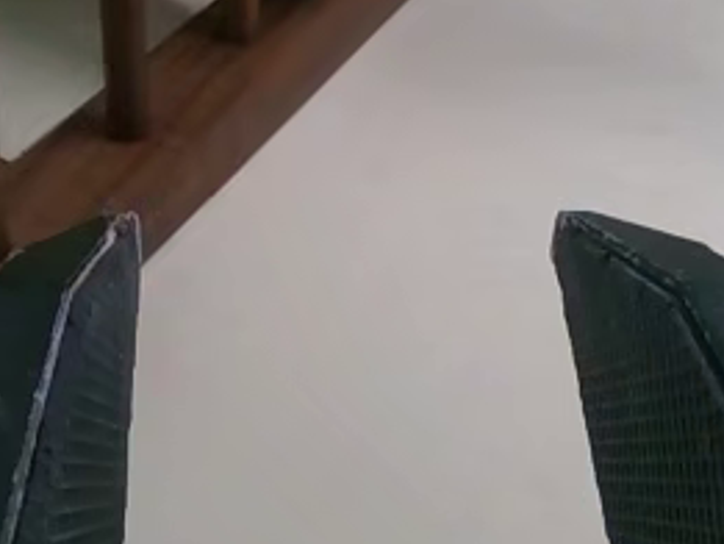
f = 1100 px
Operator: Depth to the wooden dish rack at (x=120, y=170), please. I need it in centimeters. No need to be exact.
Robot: 19 cm
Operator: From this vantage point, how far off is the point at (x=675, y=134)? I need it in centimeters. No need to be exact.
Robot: 24 cm
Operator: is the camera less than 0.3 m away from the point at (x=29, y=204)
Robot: Yes
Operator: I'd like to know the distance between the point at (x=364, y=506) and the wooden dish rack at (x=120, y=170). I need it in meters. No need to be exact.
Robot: 0.07 m
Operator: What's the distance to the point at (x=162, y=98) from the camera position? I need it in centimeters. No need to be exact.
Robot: 21 cm
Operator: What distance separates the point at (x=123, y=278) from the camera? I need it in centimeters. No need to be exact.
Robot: 9 cm
